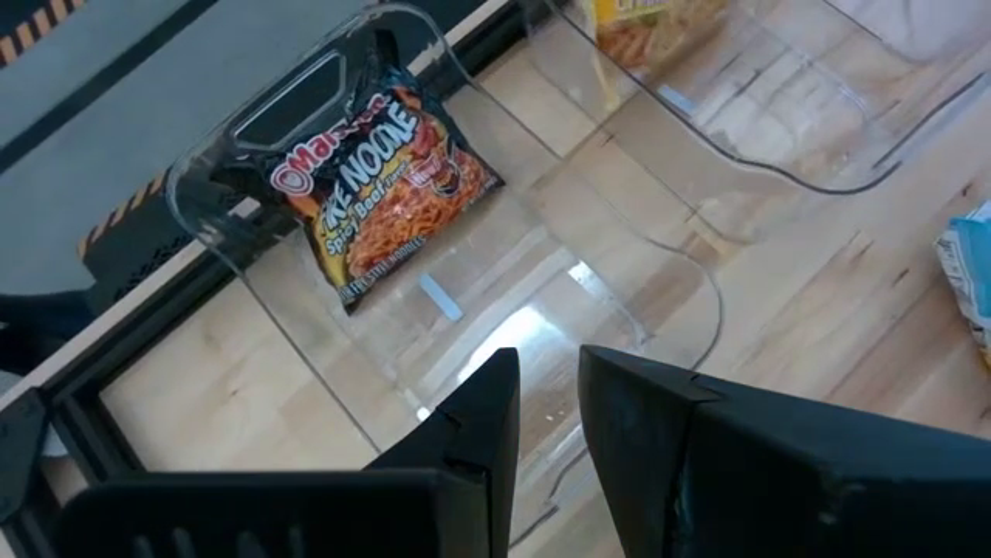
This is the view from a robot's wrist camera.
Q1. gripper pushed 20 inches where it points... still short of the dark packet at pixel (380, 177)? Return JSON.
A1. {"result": false}

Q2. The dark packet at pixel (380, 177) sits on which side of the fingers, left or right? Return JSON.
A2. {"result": "left"}

